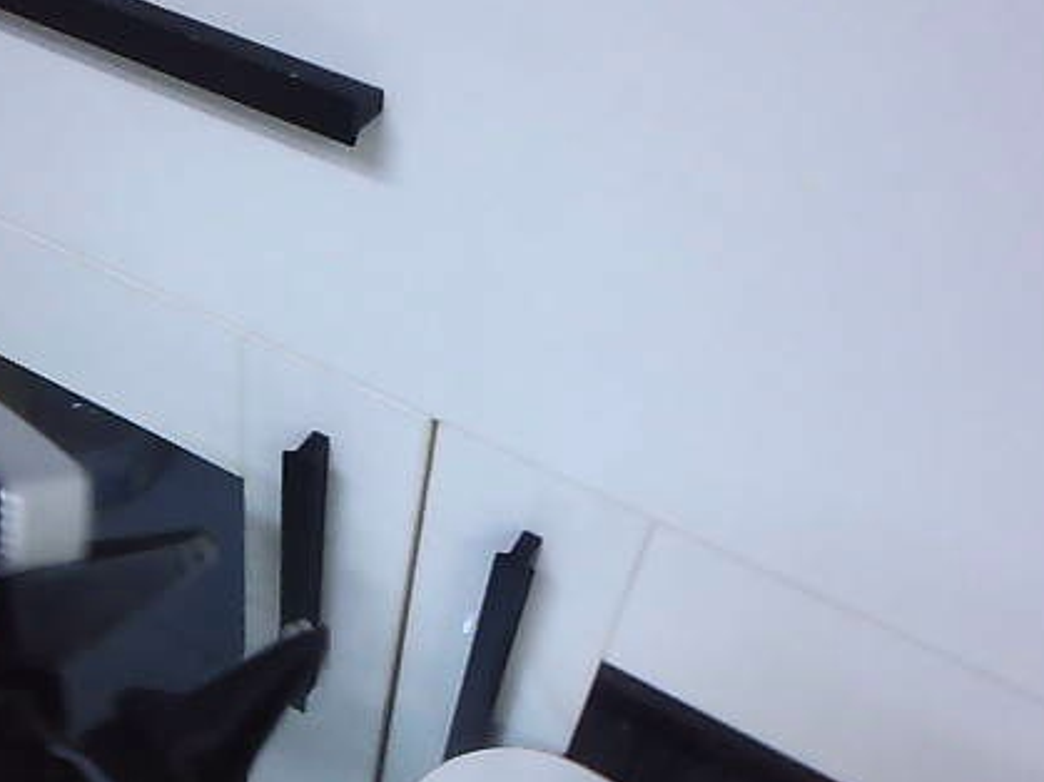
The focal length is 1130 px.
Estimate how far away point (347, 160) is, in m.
0.294
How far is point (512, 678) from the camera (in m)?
0.394
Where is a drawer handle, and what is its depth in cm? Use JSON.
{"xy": [327, 103], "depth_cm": 27.0}
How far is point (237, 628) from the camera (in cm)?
47.4
